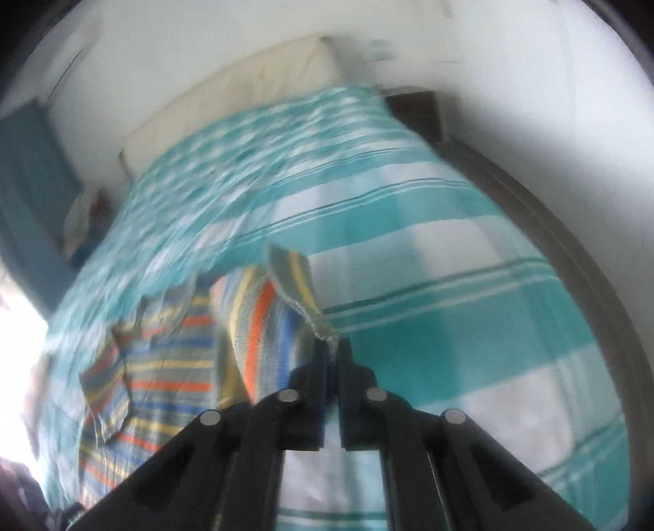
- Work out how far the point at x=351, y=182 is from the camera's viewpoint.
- 36.9 cm
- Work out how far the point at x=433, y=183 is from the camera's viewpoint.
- 30.0 cm
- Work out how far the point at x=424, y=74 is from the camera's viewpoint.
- 115.6 cm
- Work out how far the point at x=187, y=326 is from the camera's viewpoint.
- 28.1 cm
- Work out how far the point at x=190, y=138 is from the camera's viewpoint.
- 117.6 cm
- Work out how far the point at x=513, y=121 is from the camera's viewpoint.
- 71.0 cm
